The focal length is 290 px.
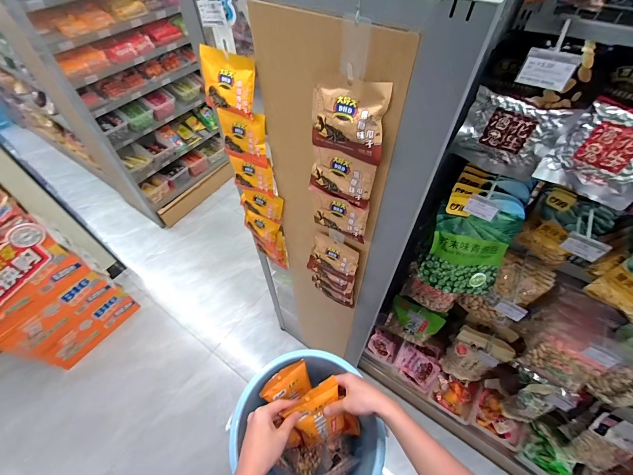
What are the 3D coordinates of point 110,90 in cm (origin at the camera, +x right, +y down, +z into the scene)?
(-109.3, -78.4, 150.7)

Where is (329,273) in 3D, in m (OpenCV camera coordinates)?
(0.031, 0.085, 0.691)

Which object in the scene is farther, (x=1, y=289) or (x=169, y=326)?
(x=169, y=326)

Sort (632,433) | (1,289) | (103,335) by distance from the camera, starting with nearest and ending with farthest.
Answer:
(632,433) → (1,289) → (103,335)

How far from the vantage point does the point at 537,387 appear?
0.951 metres

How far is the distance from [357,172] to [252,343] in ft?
4.612

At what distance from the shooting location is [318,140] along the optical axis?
44.0 centimetres

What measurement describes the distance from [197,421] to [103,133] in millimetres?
1545

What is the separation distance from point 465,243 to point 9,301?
162.0cm

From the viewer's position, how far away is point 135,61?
1.512m

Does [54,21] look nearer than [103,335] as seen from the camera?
Yes

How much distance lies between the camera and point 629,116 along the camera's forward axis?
0.464 m

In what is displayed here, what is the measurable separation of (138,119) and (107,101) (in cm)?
18.3

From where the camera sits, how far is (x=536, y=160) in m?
0.531

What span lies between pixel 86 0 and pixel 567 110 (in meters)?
1.938

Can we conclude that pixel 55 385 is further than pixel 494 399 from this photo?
Yes

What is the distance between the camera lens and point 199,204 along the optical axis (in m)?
2.152

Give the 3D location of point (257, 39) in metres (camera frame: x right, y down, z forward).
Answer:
(-0.083, -0.281, 0.403)

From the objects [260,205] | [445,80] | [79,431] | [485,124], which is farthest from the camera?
[79,431]

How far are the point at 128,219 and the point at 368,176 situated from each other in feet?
7.512

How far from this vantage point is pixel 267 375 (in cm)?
65.0

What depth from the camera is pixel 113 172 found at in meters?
1.930

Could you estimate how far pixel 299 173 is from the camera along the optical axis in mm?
547
